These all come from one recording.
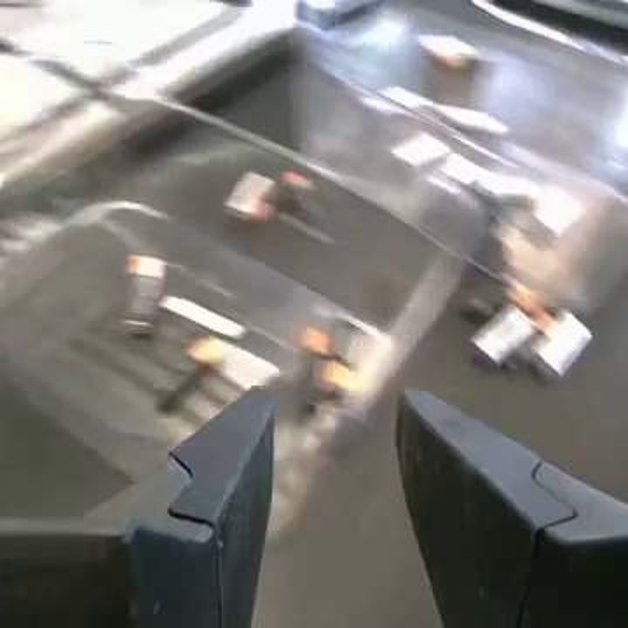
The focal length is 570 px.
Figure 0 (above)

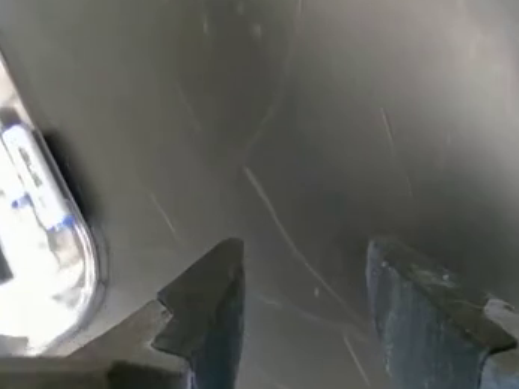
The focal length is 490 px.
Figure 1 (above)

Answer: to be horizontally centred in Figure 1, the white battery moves right.
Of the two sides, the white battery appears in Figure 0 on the right.
